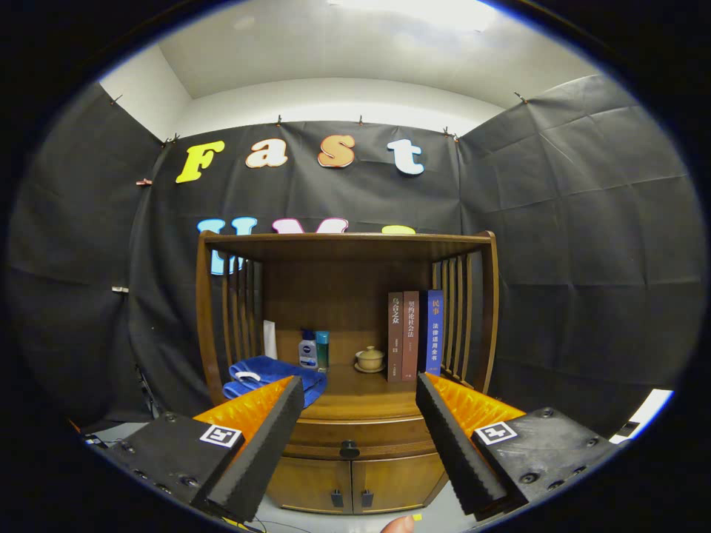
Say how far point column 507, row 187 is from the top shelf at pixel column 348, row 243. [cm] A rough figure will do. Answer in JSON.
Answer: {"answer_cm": 102}
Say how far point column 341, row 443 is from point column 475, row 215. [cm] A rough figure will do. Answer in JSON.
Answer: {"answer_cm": 127}
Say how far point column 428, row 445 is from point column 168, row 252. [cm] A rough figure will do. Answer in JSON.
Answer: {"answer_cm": 142}
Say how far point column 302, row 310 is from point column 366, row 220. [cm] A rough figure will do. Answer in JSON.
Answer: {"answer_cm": 65}
